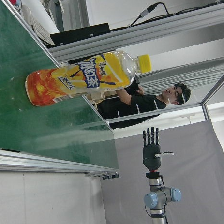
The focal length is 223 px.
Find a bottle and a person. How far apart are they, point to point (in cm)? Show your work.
Bottle: pixel (82, 79), depth ≈ 37.6 cm
Person: pixel (145, 100), depth ≈ 208.9 cm
Difference in the image plane ≈ 51.0 cm
Depth difference = 208.9 - 37.6 = 171.3 cm
Total distance = √(difference in the image plane² + depth difference²) = √(51.0² + 171.3²) = 178.7 cm
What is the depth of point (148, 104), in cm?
207.1
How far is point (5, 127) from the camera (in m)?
0.31
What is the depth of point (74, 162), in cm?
59.6
